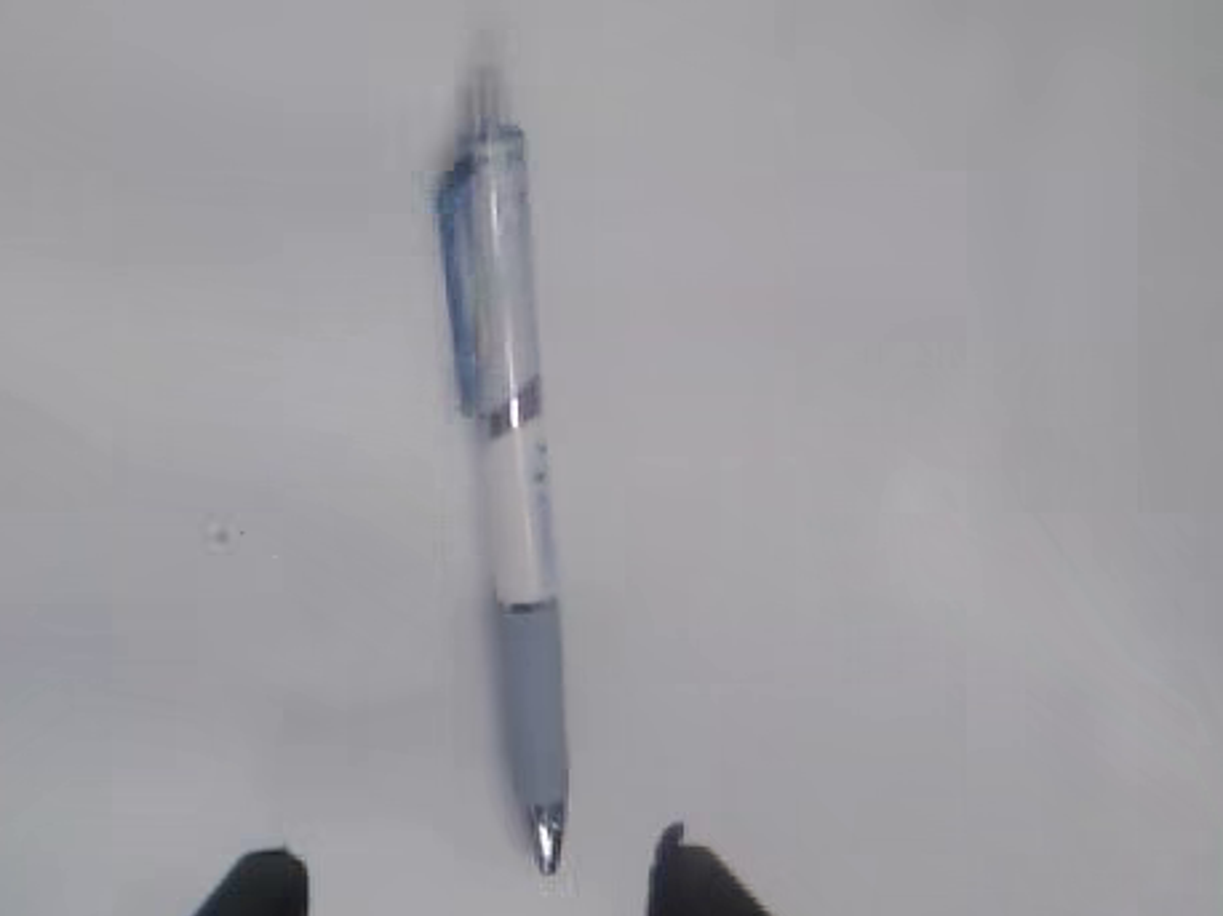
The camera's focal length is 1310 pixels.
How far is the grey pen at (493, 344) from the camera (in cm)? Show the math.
Physical size: about 13.8 cm
Edges: (474, 82), (530, 827)
Size in pixels = sqrt((530 - 474)^2 + (827 - 82)^2) = 747 px
Distance = focal length * physical size / size in pixels = 1310 * 13.8 / 747 = 24.2 cm
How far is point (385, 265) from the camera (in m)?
0.235
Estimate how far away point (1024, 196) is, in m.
0.252
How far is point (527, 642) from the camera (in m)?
0.247
